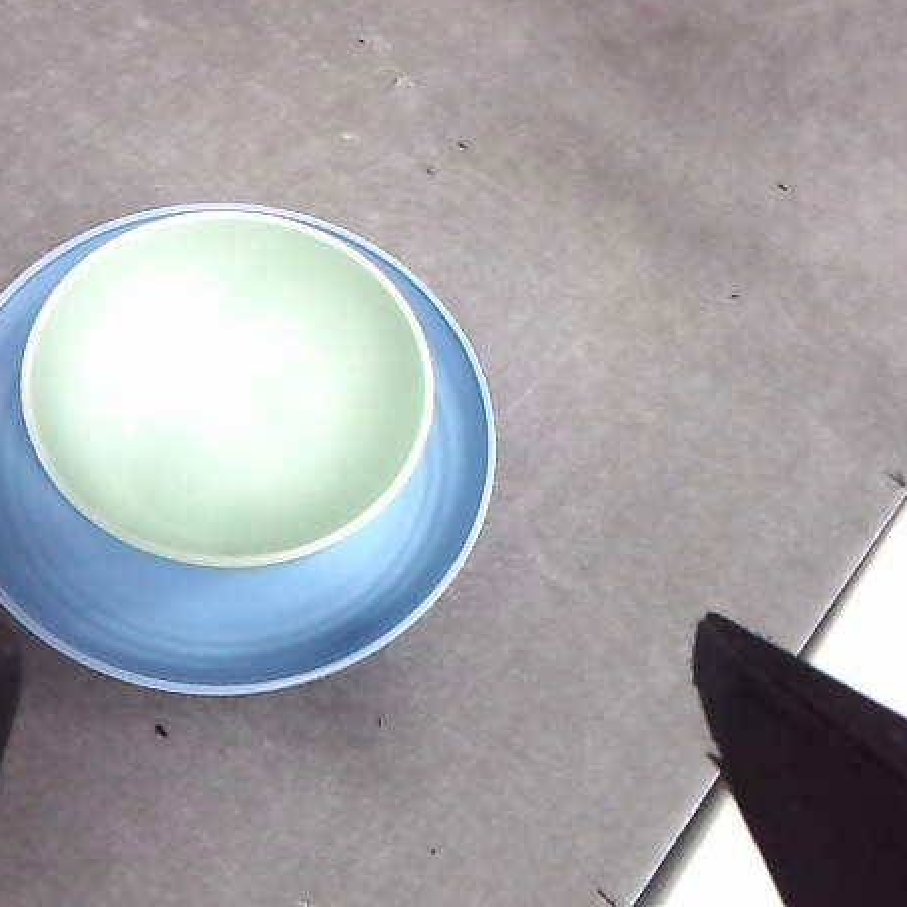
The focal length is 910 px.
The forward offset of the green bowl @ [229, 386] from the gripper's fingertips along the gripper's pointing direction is 22.6 cm.
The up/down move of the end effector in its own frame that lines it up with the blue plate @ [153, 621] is 9.2 cm down.
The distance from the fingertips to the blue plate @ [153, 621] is 19.0 cm.
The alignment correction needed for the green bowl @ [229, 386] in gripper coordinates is 5.2 cm left and 3.6 cm down.
